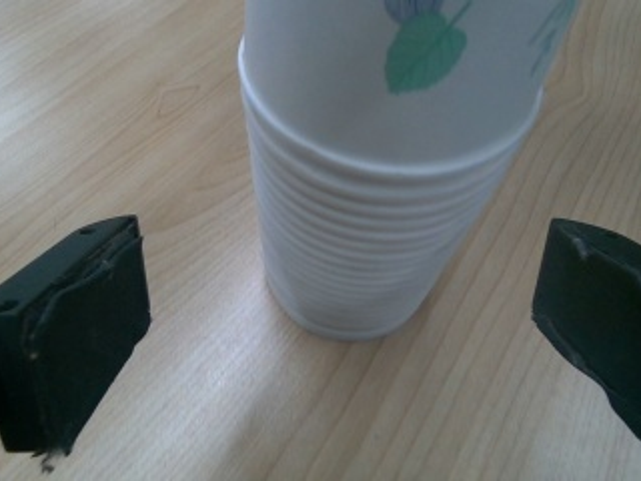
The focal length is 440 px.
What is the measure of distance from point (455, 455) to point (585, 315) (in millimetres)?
99

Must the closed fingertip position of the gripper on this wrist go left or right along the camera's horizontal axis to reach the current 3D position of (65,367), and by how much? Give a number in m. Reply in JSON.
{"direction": "left", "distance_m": 0.049}

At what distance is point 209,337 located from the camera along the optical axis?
0.175 metres

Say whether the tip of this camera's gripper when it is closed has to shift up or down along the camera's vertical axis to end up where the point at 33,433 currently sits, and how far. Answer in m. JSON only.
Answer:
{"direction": "down", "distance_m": 0.027}

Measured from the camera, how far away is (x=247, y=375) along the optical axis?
0.553 feet

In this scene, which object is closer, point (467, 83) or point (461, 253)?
point (467, 83)

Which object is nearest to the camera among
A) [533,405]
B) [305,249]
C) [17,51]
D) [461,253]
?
[305,249]

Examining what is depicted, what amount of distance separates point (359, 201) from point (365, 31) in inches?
1.50

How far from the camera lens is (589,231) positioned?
86 mm

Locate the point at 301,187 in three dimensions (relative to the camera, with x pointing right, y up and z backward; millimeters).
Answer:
(-5, 12, -102)

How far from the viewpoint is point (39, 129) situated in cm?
22.7

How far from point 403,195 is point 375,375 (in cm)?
9.9

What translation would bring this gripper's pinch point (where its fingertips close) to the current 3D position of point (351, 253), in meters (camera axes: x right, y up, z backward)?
(0.000, -0.001, -0.005)

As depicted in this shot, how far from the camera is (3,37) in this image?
0.263 metres

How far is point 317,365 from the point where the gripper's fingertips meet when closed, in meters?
0.077

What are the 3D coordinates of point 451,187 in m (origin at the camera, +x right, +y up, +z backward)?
(0.029, 0.012, -0.096)

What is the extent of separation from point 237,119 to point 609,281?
0.201 m

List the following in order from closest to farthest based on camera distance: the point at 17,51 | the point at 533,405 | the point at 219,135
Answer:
the point at 533,405 → the point at 219,135 → the point at 17,51

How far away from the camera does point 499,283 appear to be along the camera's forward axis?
7.62 inches

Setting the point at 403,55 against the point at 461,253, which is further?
the point at 461,253

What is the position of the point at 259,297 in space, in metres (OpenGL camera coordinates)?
(-0.026, -0.024, -0.185)

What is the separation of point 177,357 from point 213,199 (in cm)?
7.7

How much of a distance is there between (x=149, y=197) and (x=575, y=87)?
25.4 cm

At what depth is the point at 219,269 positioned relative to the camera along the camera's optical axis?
191 millimetres

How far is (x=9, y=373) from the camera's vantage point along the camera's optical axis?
62 mm

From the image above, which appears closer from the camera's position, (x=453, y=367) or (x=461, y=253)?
(x=453, y=367)

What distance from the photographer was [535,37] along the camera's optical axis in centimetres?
7.3
